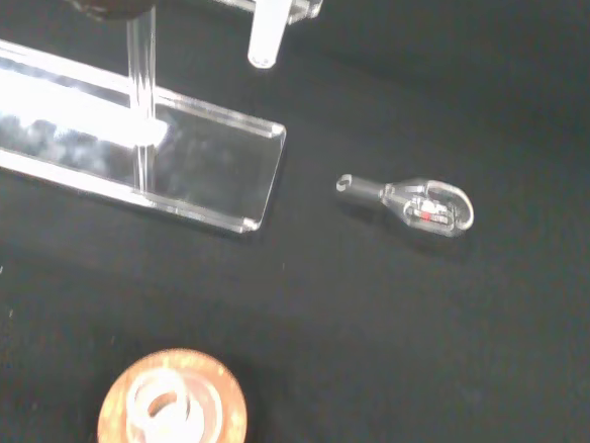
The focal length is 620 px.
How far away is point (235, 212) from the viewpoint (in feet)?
1.470

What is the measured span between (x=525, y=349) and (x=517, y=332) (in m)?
0.013

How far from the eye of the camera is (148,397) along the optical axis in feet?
0.964

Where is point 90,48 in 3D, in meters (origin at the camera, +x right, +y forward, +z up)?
(-0.163, 0.501, 0.139)

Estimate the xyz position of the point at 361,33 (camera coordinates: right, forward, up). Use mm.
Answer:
(61, 575, 174)

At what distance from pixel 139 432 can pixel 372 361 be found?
0.519ft

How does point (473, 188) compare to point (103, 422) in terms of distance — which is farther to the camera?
point (473, 188)

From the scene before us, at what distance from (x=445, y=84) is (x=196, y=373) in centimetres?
35.5

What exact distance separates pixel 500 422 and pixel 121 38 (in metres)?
0.410

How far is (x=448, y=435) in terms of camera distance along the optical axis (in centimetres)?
39.6

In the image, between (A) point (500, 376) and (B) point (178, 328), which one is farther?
(A) point (500, 376)

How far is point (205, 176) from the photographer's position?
1.503 feet

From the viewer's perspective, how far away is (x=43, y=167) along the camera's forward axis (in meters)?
0.436

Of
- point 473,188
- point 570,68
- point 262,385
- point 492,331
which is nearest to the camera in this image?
point 262,385

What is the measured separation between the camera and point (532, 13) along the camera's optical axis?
0.642m

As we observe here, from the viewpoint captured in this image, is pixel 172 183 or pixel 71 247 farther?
pixel 172 183

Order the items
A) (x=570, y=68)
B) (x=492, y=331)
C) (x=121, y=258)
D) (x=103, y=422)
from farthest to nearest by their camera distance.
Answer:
(x=570, y=68)
(x=492, y=331)
(x=121, y=258)
(x=103, y=422)

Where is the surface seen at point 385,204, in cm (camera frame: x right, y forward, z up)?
(7.0, 47.4, 1.3)

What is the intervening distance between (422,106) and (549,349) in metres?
0.228

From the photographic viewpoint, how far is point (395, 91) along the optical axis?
545mm

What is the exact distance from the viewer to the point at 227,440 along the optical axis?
339 millimetres

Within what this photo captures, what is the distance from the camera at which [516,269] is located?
1.552 ft

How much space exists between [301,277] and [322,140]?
127 millimetres
